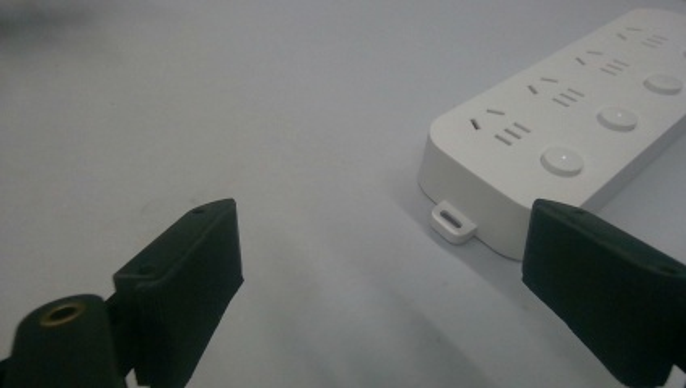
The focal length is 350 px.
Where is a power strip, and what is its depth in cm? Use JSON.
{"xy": [558, 134], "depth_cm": 14.4}
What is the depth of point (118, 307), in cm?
6.0
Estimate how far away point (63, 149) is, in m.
0.20
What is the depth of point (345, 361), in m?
0.12
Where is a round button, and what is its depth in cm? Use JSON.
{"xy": [560, 160], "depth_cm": 13.1}
